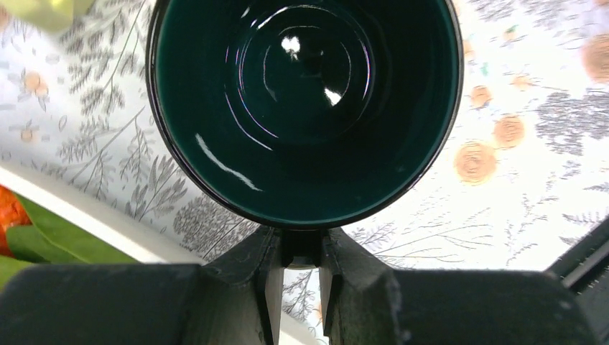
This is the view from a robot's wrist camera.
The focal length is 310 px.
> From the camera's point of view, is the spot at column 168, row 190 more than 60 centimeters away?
no
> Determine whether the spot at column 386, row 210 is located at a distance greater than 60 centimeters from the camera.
no
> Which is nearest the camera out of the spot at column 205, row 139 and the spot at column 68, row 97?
the spot at column 205, row 139
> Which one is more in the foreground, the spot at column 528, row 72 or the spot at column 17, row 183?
the spot at column 17, row 183
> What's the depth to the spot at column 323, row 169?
about 13.6 centimeters
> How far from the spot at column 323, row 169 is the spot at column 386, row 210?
about 14.0 centimeters
